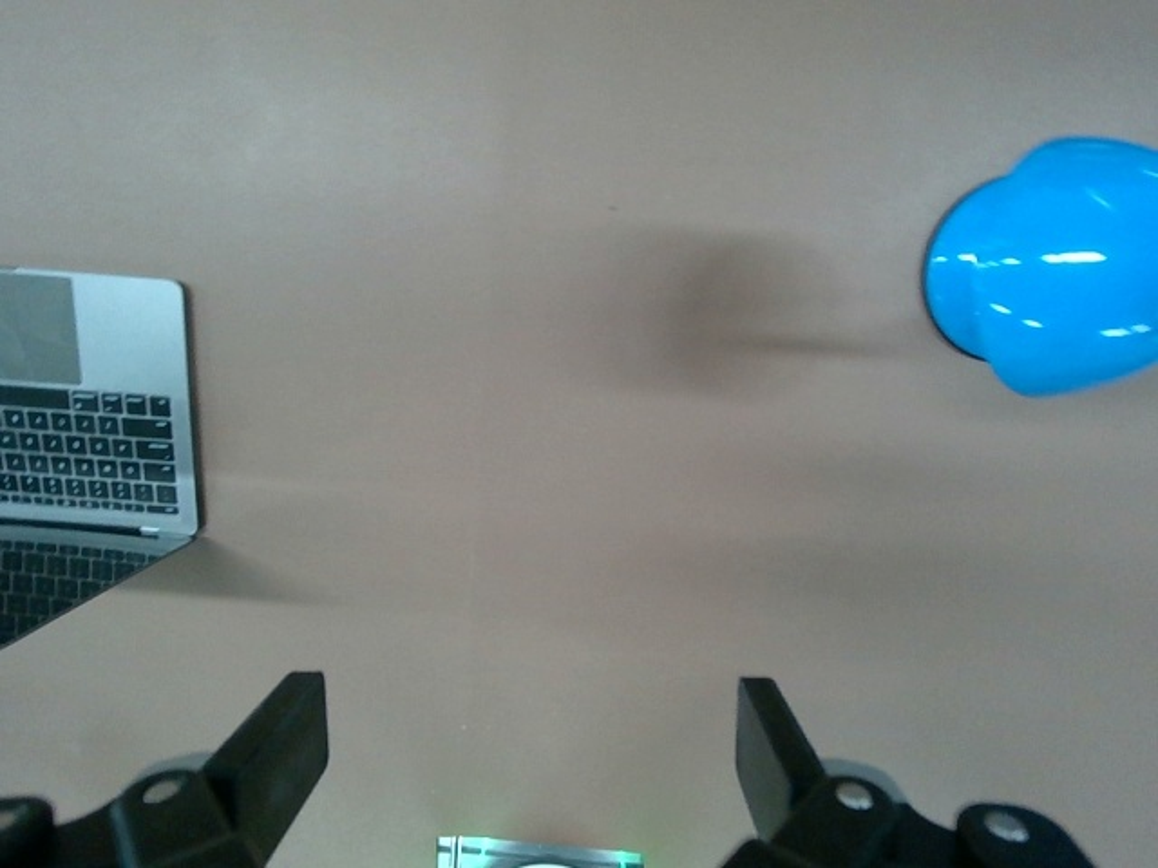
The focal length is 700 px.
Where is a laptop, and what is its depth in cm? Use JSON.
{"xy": [98, 443], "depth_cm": 56.3}
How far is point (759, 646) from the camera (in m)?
0.61
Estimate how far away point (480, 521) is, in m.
0.58
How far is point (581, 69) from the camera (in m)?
0.50
